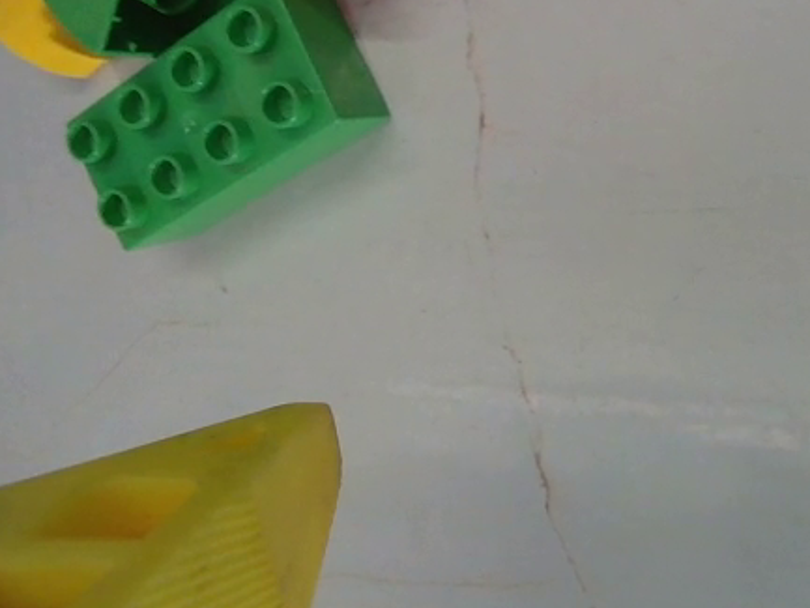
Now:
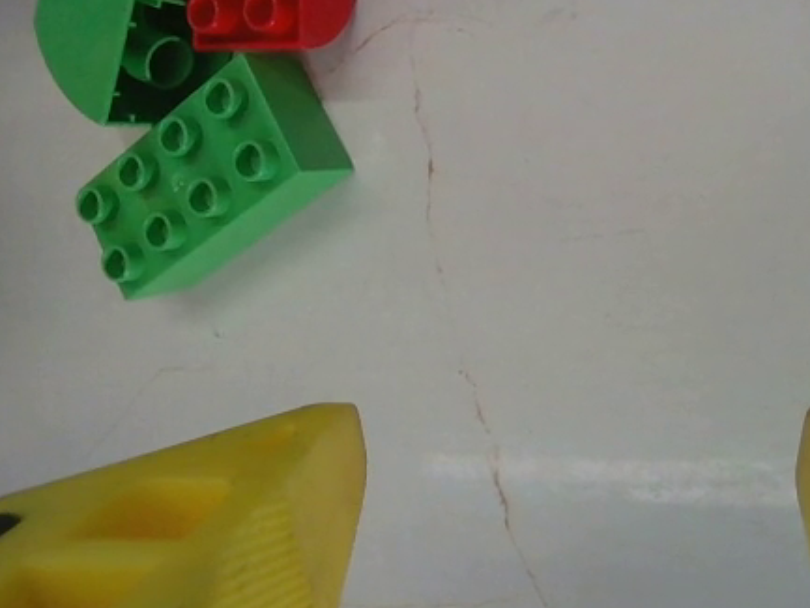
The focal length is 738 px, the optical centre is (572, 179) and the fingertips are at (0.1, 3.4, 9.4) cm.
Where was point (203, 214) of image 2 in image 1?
[221, 161]
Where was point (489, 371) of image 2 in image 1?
[537, 348]
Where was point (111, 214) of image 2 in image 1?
[108, 153]
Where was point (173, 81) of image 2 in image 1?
[179, 5]
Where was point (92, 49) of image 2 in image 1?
out of view
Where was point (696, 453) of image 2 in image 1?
[765, 448]
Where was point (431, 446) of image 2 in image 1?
[466, 421]
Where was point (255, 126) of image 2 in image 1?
[285, 64]
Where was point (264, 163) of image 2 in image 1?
[297, 108]
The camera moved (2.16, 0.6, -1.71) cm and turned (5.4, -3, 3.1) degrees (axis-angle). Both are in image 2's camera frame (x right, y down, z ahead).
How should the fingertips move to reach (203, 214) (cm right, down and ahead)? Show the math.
Same point in image 1: (221, 161)
Lens distortion: small
Corrected for the turn = (221, 161) rotated by (-5.4, 3, -3.1) degrees = (268, 248)
Parallax in x = 268 - 203 = 65 px
Pixels from centre = 268 - 572 = -304 px
Depth = (focal length × move right - pixels from centre × move ahead) / parallax = (738 × 2.16 - (-304) × (-1.71)) / 65 = (1594.08 - 519.84) / 65 = 1074.24 / 65 = 16.5 cm
Right of the camera = (x - centre x) × depth / focal length = (203 - 572) × 16.5 / 738 = -8.2 cm
Down from the camera = (y - centre y) × depth / focal length = (214 - 179) × 16.5 / 738 = 0.8 cm
Offset = (right, down, depth) - fingertips = (-8.2, 0.8, 16.5) - (0.1, 3.4, 9.4) = (-8.3, -2.6, 7.1) cm
If I closed now, would that point be between the fingertips? no
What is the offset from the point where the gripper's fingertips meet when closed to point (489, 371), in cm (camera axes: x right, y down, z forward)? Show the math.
Same point in image 1: (537, 348)
Lens distortion: small
Corrected for the turn = (537, 348) rotated by (-5.4, 3, -3.1) degrees = (587, 424)
Parallax in x = 587 - 489 = 98 px
Pixels from centre = 587 - 572 = 15 px
Depth = (focal length × move right - pixels from centre × move ahead) / parallax = (738 × 2.16 - 15 × (-1.71)) / 98 = (1594.08 - (-25.65)) / 98 = 1619.73 / 98 = 16.5 cm
Right of the camera = (x - centre x) × depth / focal length = (489 - 572) × 16.5 / 738 = -1.9 cm
Down from the camera = (y - centre y) × depth / focal length = (371 - 179) × 16.5 / 738 = 4.3 cm
Offset = (right, down, depth) - fingertips = (-1.9, 4.3, 16.5) - (0.1, 3.4, 9.4) = (-2.0, 0.9, 7.1) cm
If I closed now, would that point be between the fingertips? no
